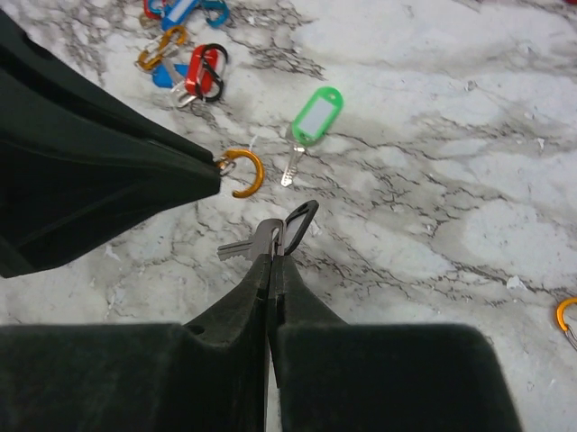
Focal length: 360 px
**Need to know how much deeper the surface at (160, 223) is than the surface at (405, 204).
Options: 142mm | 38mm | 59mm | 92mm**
38mm

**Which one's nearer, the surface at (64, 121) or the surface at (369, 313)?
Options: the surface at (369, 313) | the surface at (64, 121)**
the surface at (64, 121)

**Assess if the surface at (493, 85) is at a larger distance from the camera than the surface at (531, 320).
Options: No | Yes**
Yes

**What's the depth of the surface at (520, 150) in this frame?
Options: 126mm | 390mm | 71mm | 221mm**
221mm

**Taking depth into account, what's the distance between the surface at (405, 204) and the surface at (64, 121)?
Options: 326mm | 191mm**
191mm

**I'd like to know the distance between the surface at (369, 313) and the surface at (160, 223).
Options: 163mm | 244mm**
163mm

